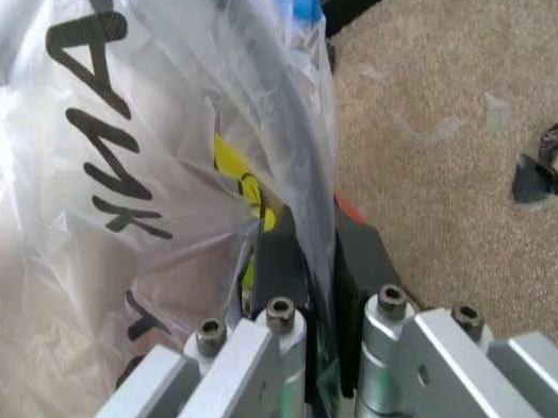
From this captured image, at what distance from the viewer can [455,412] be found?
0.223 ft

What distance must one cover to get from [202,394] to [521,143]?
39.3 cm

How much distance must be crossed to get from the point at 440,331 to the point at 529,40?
16.07 inches

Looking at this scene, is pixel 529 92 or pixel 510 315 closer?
pixel 510 315

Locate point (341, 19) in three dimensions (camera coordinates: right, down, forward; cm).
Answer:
(8.8, -20.2, 49.8)

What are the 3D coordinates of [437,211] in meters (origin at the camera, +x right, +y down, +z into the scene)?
(0.169, 0.002, 0.373)

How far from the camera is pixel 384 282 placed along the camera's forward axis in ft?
0.313

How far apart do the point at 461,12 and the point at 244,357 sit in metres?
0.466

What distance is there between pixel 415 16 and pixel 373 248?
1.393 ft

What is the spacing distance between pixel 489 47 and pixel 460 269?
0.648ft

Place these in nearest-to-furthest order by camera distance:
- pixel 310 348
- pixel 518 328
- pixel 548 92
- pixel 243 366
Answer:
pixel 243 366 → pixel 310 348 → pixel 518 328 → pixel 548 92

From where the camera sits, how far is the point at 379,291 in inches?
3.56

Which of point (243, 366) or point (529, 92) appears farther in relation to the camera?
point (529, 92)

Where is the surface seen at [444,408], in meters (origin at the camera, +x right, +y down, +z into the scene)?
(0.034, 0.031, 0.072)

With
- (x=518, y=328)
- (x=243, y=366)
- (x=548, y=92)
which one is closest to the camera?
(x=243, y=366)

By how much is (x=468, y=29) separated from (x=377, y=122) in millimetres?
129

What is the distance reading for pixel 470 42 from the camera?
0.408 meters

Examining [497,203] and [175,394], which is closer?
[175,394]

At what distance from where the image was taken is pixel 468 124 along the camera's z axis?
38.3 cm

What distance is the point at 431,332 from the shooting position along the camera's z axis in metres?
0.077

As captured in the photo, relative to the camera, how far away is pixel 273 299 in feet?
0.293

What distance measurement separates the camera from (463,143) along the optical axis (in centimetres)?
38.0

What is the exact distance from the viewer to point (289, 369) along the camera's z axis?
0.276 feet
